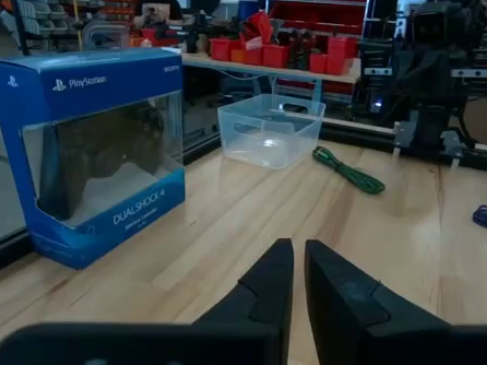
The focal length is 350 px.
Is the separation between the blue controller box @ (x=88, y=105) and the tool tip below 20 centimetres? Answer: no
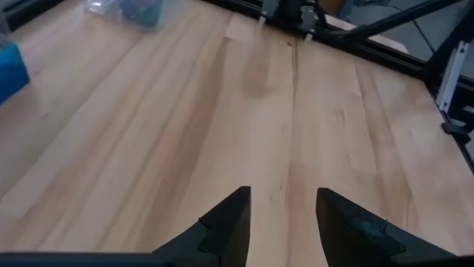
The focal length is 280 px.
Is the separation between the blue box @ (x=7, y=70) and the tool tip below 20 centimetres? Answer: no
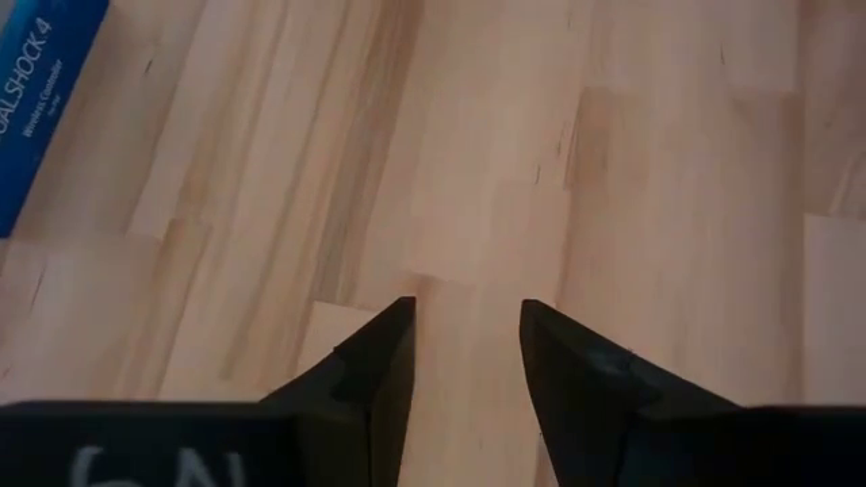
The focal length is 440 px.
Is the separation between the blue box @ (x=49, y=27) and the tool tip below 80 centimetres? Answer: yes
